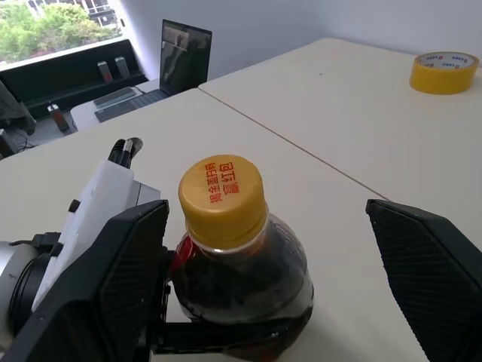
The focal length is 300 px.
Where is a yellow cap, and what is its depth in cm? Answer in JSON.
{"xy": [221, 194], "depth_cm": 9.2}
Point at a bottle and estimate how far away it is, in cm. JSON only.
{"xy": [239, 268], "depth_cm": 11.5}
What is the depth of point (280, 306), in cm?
13.1
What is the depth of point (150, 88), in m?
1.039
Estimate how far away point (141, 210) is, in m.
0.087
